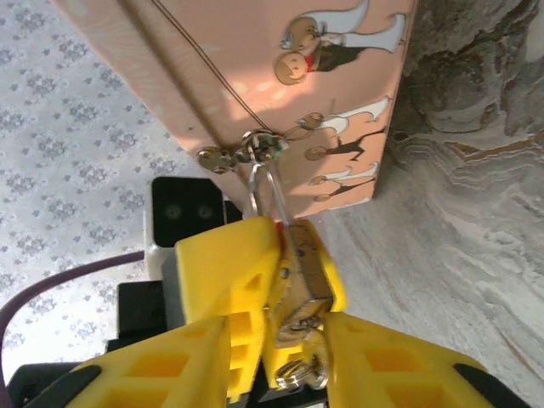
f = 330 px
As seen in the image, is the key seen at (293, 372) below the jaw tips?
Yes.

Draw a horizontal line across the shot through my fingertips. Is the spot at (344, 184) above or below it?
Above.

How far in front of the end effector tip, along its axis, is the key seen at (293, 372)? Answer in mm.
14 mm.

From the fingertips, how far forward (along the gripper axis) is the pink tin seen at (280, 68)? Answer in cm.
4.3 cm.

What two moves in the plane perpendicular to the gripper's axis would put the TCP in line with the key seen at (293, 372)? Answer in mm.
7 mm right, 36 mm down.

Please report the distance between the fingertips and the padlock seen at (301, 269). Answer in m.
0.019 m.

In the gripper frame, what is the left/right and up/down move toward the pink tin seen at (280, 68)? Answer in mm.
2 mm right, 66 mm up.

